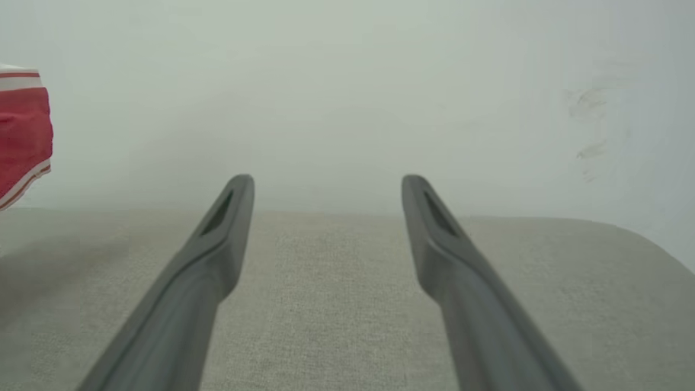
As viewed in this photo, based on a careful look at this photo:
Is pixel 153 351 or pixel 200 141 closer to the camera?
pixel 153 351

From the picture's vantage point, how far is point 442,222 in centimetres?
9.2

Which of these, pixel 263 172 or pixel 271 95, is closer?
pixel 271 95

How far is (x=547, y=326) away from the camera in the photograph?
1.085ft

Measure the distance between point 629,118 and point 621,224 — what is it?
202mm

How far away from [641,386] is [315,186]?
51.2cm

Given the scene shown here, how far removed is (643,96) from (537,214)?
0.813ft

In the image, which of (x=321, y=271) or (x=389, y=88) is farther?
(x=389, y=88)

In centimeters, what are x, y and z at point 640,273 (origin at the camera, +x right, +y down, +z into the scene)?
(30.2, 8.0, 40.1)

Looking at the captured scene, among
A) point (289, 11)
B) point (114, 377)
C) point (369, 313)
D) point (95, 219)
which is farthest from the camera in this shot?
point (289, 11)

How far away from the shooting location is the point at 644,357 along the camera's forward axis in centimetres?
30.7

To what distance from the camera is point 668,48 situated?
1.801 feet

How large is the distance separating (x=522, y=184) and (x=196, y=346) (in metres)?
0.685

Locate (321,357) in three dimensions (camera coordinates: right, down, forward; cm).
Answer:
(-2.1, 12.5, 29.8)

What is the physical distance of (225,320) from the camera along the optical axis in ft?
1.068

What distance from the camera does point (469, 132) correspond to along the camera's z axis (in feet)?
2.048

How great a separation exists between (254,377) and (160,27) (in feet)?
1.805

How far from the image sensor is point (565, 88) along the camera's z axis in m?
0.584

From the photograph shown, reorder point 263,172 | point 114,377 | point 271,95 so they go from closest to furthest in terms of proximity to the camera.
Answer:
point 114,377 < point 271,95 < point 263,172

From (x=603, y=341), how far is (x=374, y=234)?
0.234 metres

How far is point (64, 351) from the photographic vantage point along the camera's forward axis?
0.295 m

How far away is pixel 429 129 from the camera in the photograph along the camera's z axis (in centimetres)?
62.6

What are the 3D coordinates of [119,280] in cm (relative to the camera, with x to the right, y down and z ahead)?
(-23.4, 8.8, 36.9)
